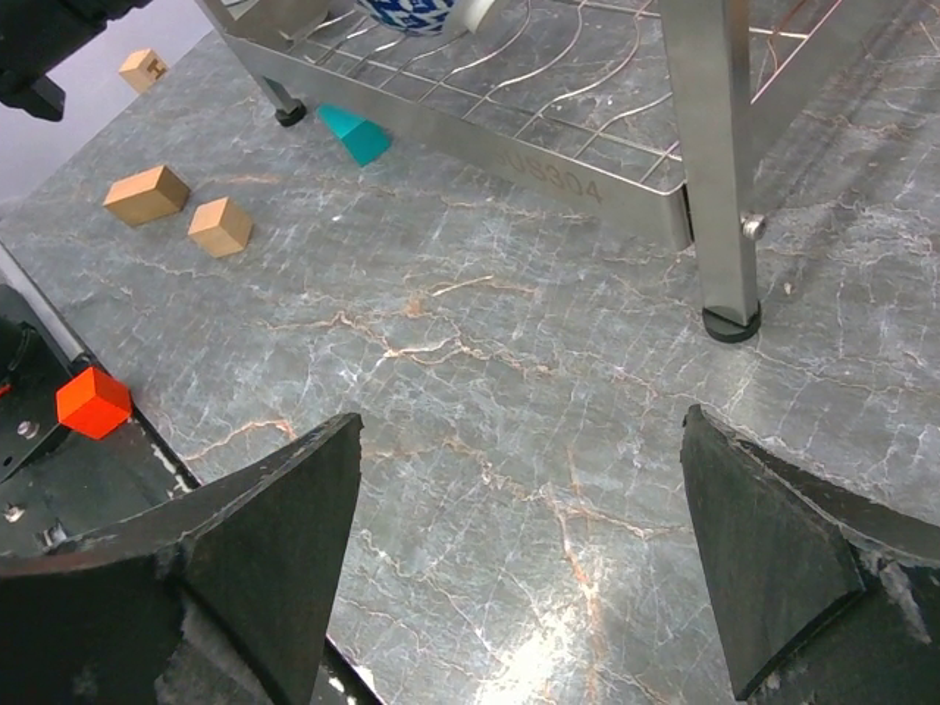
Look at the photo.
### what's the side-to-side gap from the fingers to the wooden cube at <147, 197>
Just about 27.2 centimeters to the left.

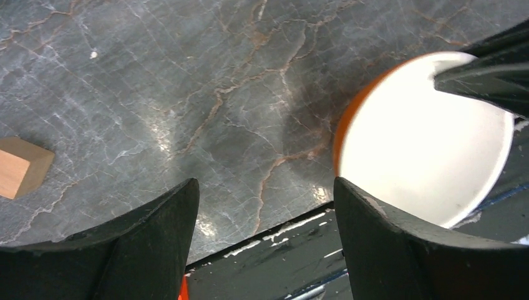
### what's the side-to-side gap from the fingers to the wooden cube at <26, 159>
Just about 13.5 centimeters to the left.

